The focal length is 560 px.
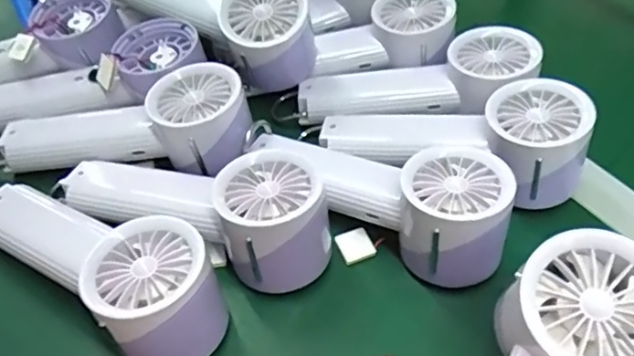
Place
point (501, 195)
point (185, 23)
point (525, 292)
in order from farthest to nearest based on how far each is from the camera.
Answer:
point (185, 23) → point (501, 195) → point (525, 292)

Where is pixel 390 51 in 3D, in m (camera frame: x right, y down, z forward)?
(0.057, -0.098, 0.433)

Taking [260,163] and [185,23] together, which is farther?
[185,23]

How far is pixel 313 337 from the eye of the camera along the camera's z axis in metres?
0.337

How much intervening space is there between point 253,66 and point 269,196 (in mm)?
122

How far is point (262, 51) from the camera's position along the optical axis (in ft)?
1.266

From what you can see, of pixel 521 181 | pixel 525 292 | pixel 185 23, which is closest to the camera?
pixel 525 292

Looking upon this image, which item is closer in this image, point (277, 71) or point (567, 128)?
point (567, 128)

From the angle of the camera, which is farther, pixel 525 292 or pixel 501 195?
pixel 501 195

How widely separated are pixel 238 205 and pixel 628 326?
0.196 m

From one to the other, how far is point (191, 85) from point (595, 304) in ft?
0.898

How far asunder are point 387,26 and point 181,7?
228 millimetres

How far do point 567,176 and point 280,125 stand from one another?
8.09 inches

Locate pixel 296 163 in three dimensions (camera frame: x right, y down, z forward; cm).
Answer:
(-1.2, -0.8, 33.2)

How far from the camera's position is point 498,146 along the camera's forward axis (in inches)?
14.00

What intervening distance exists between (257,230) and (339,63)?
18.8 centimetres

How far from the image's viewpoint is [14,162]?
389mm

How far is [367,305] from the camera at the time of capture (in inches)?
13.67

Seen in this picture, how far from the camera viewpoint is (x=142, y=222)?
0.998 ft

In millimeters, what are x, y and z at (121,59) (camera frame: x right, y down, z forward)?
(-141, -85, 403)

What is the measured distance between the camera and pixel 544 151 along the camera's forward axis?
33.6 cm

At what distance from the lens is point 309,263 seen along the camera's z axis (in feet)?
1.087

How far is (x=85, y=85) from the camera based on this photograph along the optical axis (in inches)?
16.32
